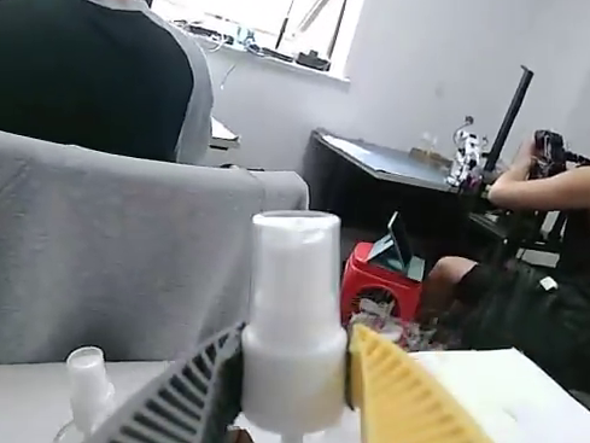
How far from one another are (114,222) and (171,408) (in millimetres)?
455

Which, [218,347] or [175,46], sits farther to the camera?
[175,46]

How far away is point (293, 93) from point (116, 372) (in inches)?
76.66

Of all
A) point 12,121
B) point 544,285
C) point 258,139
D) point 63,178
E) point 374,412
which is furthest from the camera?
point 258,139

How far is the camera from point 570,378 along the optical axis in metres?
1.560

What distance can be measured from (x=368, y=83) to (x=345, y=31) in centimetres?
24.7

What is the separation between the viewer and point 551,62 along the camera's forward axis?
8.879 feet

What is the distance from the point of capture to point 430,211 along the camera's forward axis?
2.326 meters

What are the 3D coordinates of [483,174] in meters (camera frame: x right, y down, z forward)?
(0.742, -0.186, 2.140)

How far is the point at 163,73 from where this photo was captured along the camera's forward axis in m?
0.862

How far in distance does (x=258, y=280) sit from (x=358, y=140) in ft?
8.085

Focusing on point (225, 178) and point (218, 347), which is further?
point (225, 178)

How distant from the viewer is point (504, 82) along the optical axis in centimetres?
267.7

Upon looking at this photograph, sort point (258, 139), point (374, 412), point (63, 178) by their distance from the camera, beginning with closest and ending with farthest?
point (374, 412), point (63, 178), point (258, 139)

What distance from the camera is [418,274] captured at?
1909mm

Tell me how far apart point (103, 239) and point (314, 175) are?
6.634 feet

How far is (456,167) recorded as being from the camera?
223.6cm

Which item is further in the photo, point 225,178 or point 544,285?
point 544,285

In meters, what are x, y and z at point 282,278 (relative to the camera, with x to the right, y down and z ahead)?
(-0.003, 0.012, 0.115)

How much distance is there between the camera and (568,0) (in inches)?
102.89

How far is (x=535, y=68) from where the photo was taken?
2693 mm

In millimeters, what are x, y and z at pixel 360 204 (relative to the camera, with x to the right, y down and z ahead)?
(292, -76, 2431)

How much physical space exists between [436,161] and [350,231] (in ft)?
1.703
